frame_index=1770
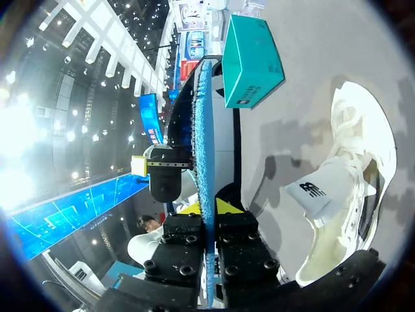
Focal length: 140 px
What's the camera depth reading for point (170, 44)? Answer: 604 centimetres
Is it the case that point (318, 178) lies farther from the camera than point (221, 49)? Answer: no
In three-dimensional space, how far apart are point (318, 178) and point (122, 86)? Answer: 689 centimetres
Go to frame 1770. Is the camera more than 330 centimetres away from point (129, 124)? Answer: yes
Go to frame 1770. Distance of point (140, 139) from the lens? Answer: 630 centimetres
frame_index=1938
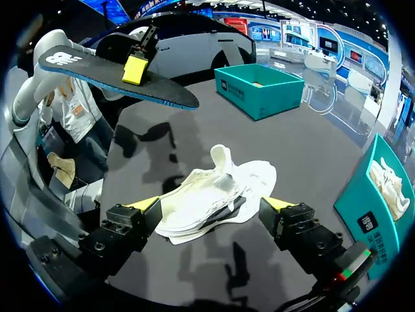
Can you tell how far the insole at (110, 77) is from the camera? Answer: 10 centimetres
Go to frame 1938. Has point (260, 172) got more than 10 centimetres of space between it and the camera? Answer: yes
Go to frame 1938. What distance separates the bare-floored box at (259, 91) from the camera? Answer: 42 centimetres
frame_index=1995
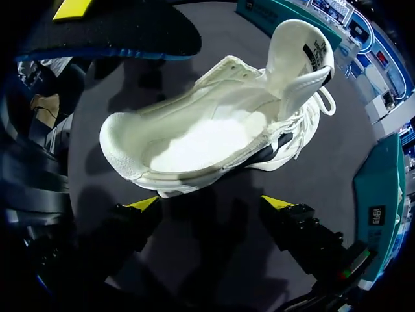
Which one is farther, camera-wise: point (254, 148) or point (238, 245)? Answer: point (238, 245)
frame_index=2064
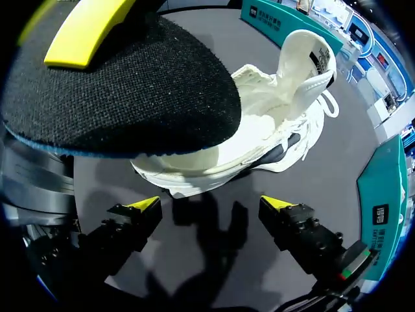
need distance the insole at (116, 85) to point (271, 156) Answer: 13 centimetres
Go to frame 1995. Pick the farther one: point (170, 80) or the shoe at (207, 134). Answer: point (170, 80)
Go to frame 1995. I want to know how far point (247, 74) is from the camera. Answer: 10 centimetres
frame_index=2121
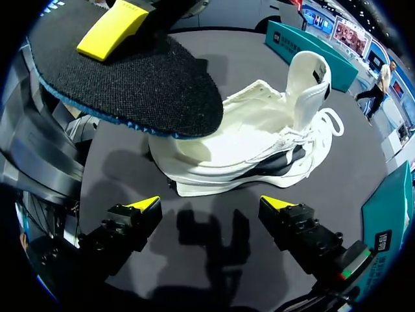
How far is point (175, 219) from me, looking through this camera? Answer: 17 centimetres
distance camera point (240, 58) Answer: 39 centimetres
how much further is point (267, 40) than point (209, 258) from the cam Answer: 32 centimetres
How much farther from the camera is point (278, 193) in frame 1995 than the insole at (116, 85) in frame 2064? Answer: 14 centimetres
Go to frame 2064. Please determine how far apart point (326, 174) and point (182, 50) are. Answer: 29 centimetres
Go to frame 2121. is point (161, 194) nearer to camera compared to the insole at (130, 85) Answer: no
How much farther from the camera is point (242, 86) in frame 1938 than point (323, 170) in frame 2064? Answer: 29 centimetres
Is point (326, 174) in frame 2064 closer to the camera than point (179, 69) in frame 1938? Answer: yes
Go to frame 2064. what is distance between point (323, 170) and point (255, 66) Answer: 27 centimetres
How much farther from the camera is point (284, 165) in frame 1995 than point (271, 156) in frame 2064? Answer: 6 centimetres
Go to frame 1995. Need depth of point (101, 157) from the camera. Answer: 18 centimetres
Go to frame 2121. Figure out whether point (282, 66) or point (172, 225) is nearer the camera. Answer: point (172, 225)
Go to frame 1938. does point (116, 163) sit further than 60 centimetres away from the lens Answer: no
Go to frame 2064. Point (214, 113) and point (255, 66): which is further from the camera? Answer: point (255, 66)
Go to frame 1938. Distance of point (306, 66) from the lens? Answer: 366 centimetres
